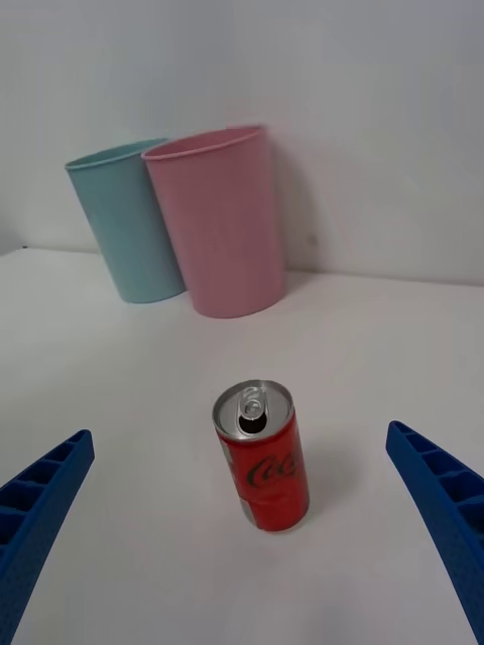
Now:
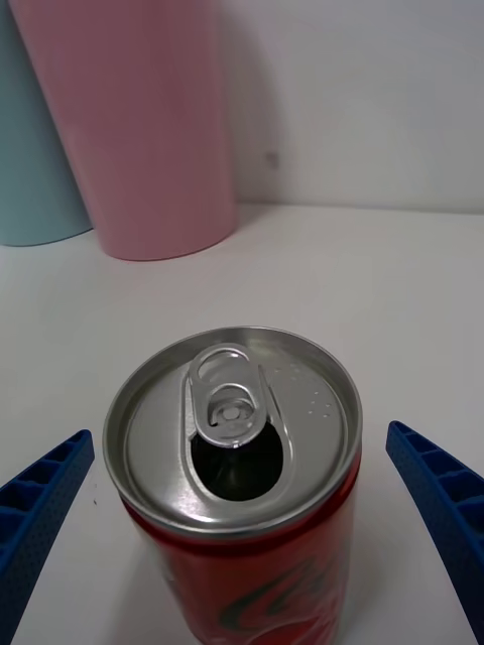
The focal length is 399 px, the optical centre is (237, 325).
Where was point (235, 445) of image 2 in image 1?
[252, 419]
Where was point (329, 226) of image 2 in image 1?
[351, 292]
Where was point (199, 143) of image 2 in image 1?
[257, 244]
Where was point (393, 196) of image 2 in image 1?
[402, 268]
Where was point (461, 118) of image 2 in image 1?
[444, 218]
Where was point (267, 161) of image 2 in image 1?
[309, 242]
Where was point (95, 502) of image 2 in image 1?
[195, 459]
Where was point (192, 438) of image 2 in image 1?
[239, 417]
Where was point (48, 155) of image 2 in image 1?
[160, 246]
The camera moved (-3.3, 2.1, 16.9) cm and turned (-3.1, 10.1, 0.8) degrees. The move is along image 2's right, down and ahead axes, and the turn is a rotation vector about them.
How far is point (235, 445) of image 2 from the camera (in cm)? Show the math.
Match in image 1: (252, 419)
Lens distortion: small
With the camera's turn undone = (252, 419) rotated by (3.1, -10.1, -0.8) degrees = (183, 397)
Disparity in x = 183 − 235 = -52 px
Pixels from centre = 183 − 237 = -54 px
Depth = (focal length × move right − pixels from centre × move ahead) ÷ disparity = (399 × (-3.3) − (-54) × 16.9) ÷ (-52) = (-1316.7 − (-912.6)) ÷ (-52) = -404.1 ÷ (-52) = 7.8 cm
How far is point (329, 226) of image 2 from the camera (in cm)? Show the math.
Match in image 1: (351, 292)
Lens distortion: small
With the camera's turn undone = (351, 292) rotated by (3.1, -10.1, -0.8) degrees = (278, 271)
Disparity in x = 278 − 329 = -51 px
Pixels from centre = 278 − 237 = 41 px
Depth = (focal length × move right − pixels from centre × move ahead) ÷ disparity = (399 × (-3.3) − 41 × 16.9) ÷ (-51) = (-1316.7 − 692.9) ÷ (-51) = -2009.6 ÷ (-51) = 39.4 cm
